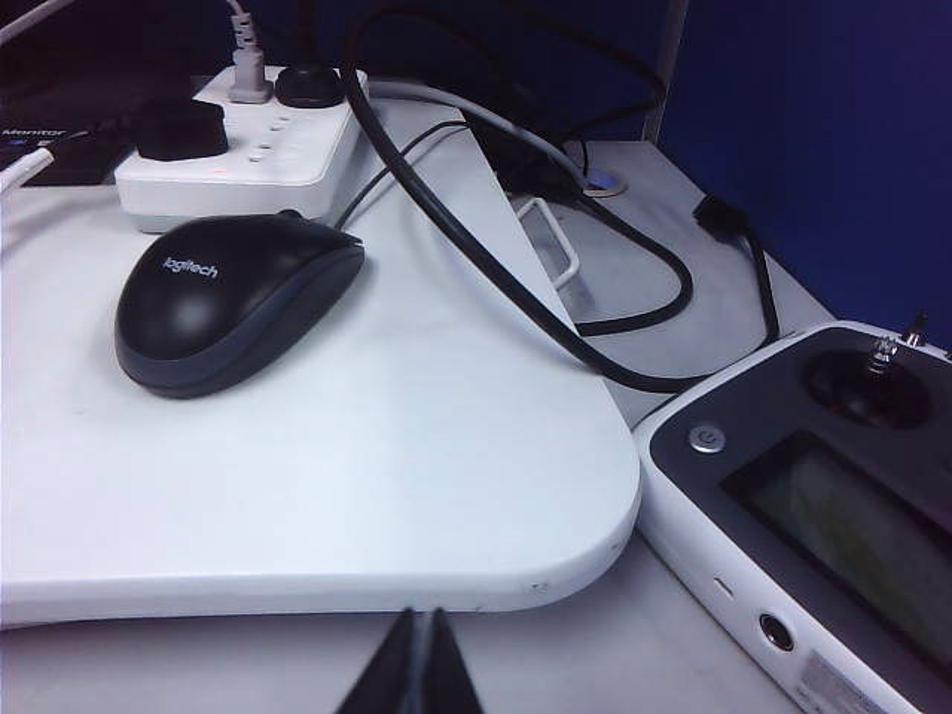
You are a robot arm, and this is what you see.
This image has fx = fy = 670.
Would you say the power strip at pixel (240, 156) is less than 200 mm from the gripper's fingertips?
No.
